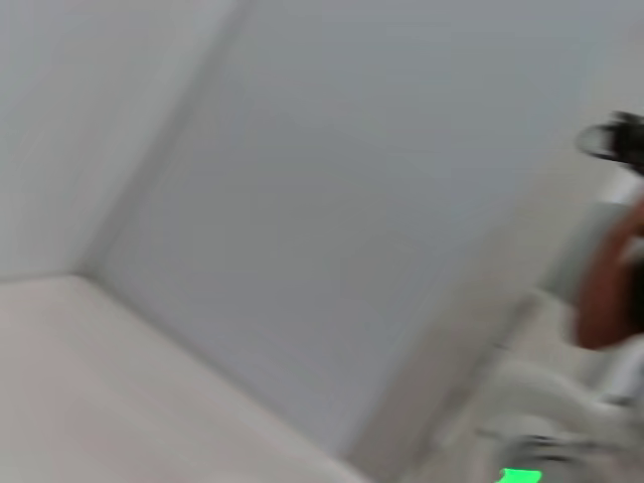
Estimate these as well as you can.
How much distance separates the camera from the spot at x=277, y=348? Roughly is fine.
Roughly 27 in from the viewpoint.

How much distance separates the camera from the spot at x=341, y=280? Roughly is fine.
Roughly 26 in from the viewpoint.

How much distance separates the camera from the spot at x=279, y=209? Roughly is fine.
Roughly 26 in from the viewpoint.

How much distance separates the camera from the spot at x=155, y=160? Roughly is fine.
Roughly 26 in from the viewpoint.

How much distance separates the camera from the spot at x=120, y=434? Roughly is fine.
Roughly 20 in from the viewpoint.

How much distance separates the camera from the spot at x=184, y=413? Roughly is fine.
Roughly 24 in from the viewpoint.

